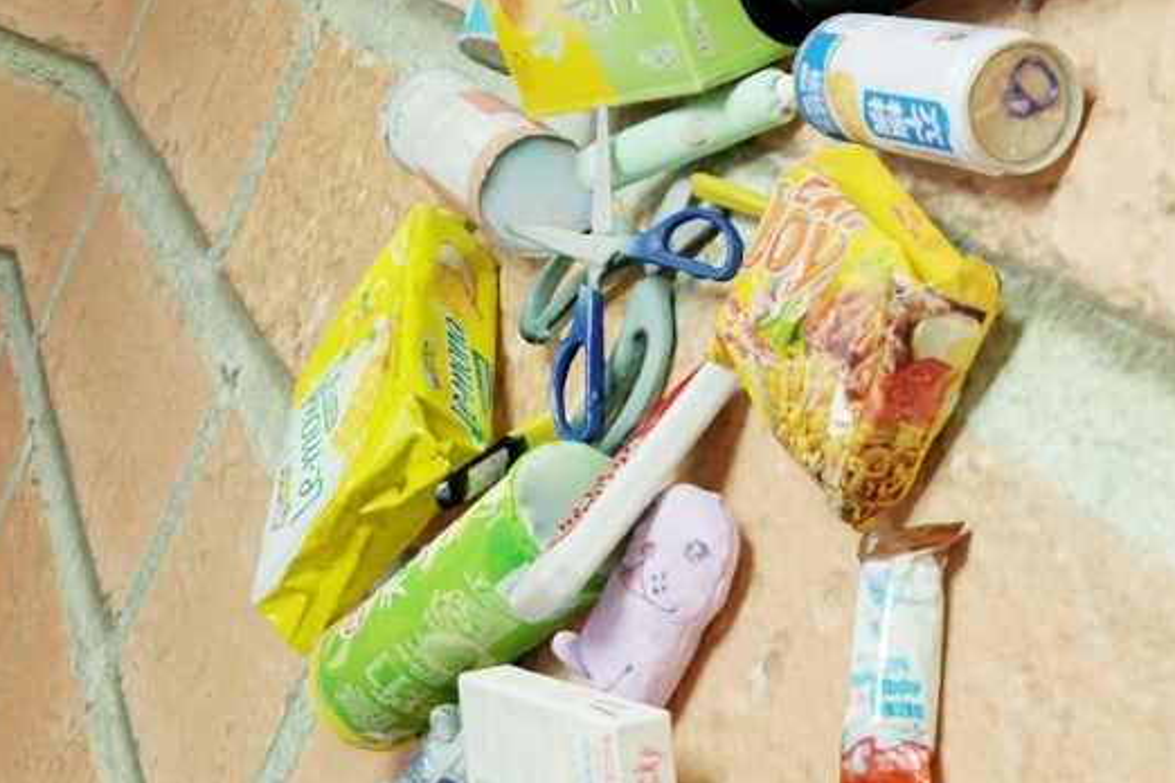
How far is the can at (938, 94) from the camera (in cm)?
78.9
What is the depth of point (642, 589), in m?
0.830
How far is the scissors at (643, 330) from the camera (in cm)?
101.9
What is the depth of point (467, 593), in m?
0.933
